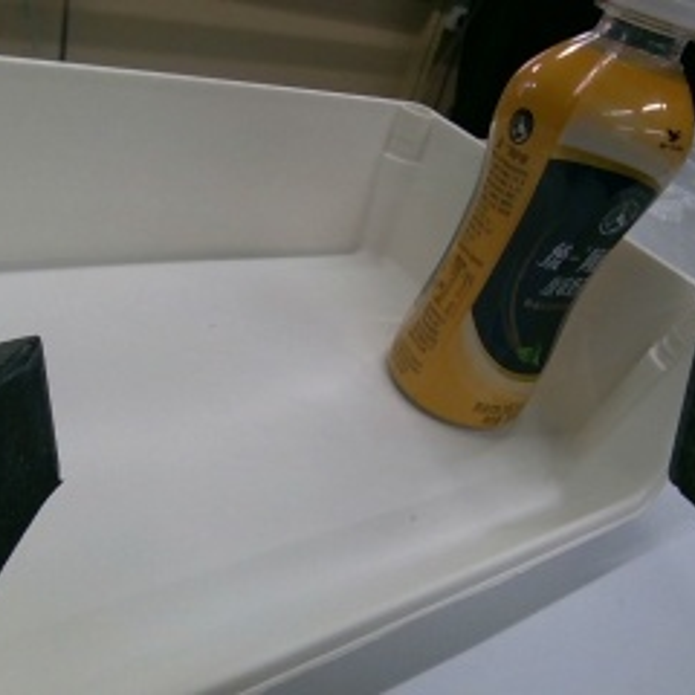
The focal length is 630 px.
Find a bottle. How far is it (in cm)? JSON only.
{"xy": [537, 244], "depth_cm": 20.8}
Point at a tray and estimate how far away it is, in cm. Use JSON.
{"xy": [62, 189], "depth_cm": 25.4}
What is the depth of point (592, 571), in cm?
21.2
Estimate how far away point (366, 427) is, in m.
0.24
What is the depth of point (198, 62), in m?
1.53
